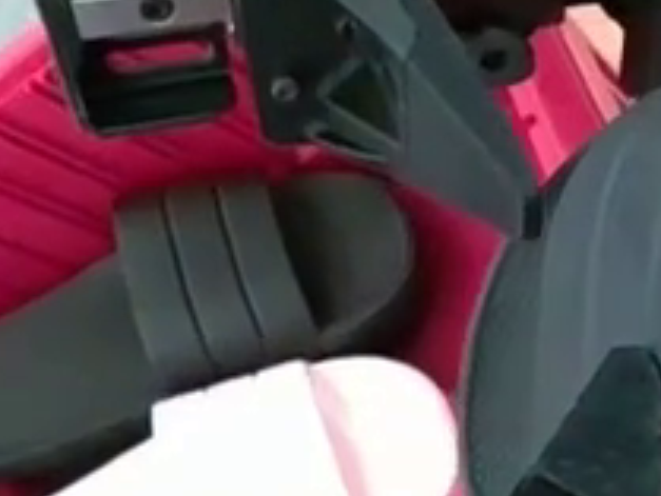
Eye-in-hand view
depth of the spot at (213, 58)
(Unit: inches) 8.6 inches
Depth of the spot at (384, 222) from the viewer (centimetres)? 51.3 centimetres
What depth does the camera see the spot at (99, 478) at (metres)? 0.517 metres
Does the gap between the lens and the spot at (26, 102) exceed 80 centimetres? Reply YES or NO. NO
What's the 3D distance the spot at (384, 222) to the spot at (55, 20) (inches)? 12.7 inches
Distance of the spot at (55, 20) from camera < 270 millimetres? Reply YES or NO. YES
